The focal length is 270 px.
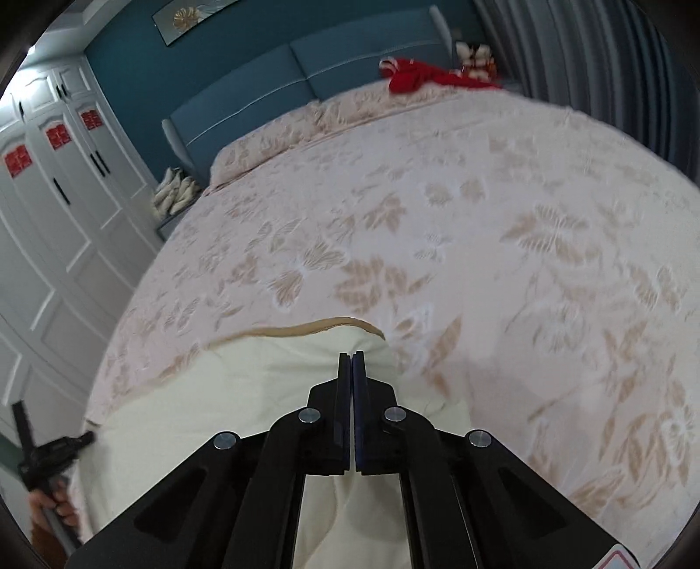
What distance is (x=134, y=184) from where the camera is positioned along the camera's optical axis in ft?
4.606

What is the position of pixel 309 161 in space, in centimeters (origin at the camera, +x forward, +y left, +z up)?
(86.5, 14.9, 45.9)

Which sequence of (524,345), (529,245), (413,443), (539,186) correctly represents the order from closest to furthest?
(413,443), (524,345), (529,245), (539,186)

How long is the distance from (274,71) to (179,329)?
5.071 ft

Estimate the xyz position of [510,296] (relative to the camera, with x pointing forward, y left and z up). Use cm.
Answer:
(26.3, -17.3, -0.4)

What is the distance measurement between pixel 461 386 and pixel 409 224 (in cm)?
27.2

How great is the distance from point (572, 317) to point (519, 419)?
124 millimetres

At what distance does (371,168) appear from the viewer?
0.626 meters

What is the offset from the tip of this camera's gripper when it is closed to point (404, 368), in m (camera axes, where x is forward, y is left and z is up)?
(0.130, -0.050, -0.038)

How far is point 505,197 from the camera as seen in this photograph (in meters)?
0.378

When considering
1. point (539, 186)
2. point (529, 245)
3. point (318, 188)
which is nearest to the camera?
point (529, 245)

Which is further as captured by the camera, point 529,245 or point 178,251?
point 178,251

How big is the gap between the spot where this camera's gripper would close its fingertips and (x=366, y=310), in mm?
200

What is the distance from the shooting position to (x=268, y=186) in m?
0.855

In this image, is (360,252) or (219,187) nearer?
(360,252)

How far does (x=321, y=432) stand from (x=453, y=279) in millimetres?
277

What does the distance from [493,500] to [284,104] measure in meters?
1.736

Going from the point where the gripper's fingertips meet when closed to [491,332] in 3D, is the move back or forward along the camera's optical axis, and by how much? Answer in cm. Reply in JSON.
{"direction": "forward", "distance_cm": 11.7}

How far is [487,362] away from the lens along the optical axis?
22.8cm

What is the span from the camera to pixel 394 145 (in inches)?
27.61

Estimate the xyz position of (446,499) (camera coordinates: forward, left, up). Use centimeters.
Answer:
(4.5, -2.1, -4.6)

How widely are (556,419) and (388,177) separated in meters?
0.543

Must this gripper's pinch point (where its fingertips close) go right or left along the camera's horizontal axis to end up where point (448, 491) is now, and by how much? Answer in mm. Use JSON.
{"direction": "right", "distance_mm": 21}

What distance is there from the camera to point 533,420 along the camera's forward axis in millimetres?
173

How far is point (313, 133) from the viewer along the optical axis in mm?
1113

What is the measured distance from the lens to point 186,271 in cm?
65.4

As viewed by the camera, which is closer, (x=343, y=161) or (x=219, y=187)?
(x=343, y=161)
